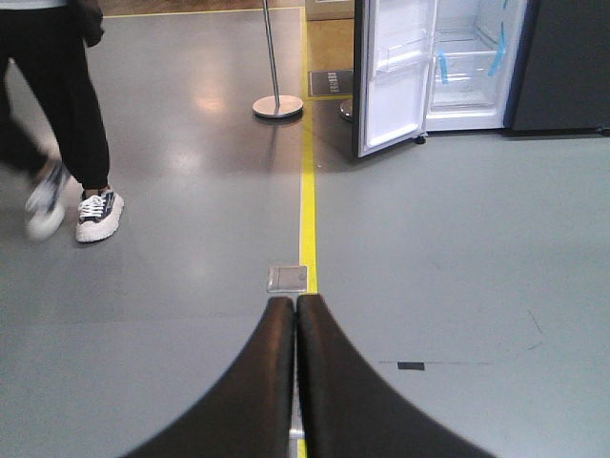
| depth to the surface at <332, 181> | 2.0 m |
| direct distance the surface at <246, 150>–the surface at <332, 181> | 0.5 m |
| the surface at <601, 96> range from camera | 2.1 m |
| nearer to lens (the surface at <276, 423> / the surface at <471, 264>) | the surface at <276, 423> |
